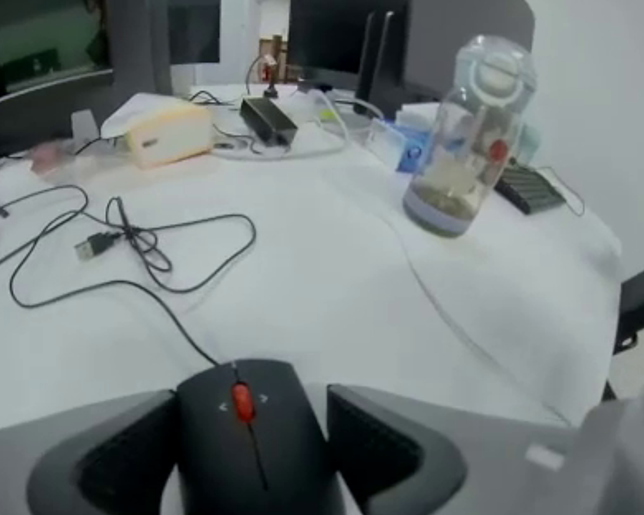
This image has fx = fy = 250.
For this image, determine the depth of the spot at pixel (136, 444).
0.055 m
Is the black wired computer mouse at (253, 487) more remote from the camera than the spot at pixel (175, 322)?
No
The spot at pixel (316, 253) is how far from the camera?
0.192 m
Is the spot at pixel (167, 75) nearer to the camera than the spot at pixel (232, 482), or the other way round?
The spot at pixel (232, 482)
